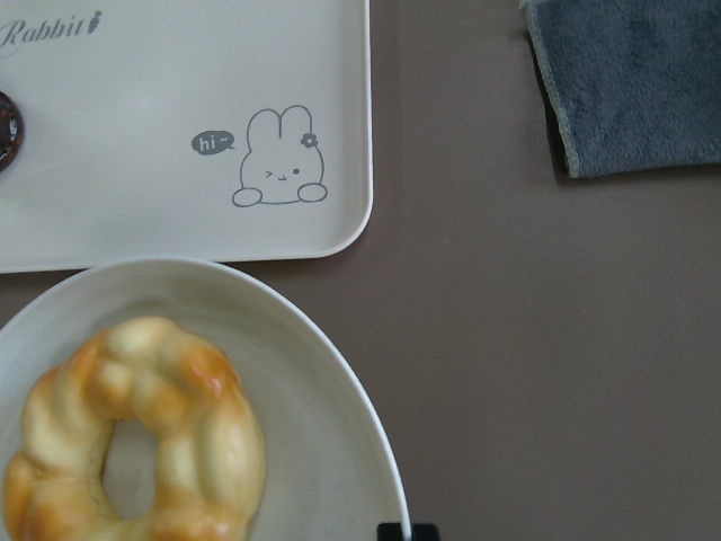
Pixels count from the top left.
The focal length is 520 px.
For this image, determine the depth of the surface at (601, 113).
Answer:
That's 28.6 cm.
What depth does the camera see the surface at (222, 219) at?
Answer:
Close to 32.0 cm.
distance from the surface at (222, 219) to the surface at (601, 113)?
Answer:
approx 22.7 cm
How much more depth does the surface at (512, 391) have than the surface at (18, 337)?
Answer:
Around 7.4 cm, I think.
